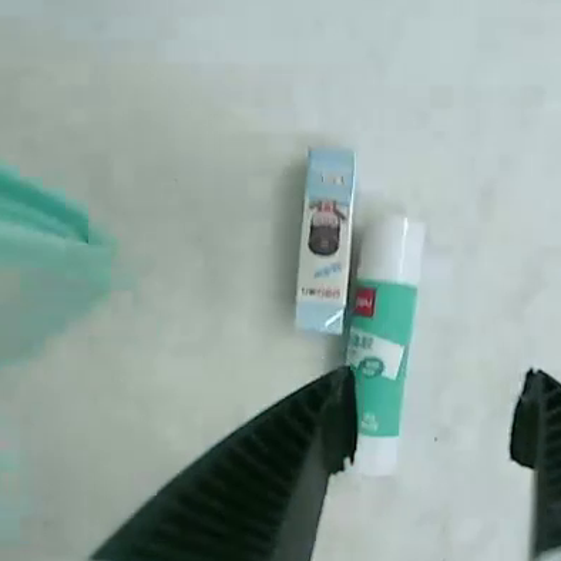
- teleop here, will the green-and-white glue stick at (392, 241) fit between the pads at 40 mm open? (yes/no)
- Yes
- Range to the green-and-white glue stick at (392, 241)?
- 9 in
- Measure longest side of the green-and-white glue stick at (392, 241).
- 3 in
